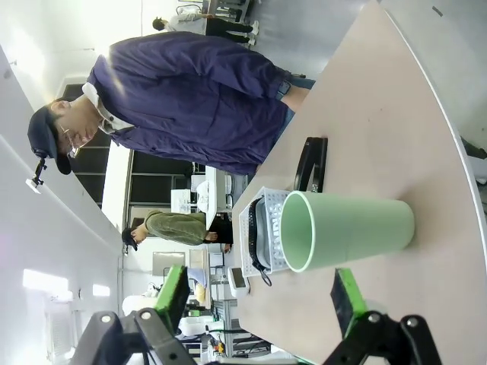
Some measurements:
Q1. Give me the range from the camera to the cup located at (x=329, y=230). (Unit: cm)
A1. It's about 25.1 cm away.

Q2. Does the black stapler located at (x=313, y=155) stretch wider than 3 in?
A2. no

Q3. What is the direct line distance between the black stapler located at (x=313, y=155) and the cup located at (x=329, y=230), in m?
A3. It comes to 0.287 m.

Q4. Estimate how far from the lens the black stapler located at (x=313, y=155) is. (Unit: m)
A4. Roughly 0.514 m.

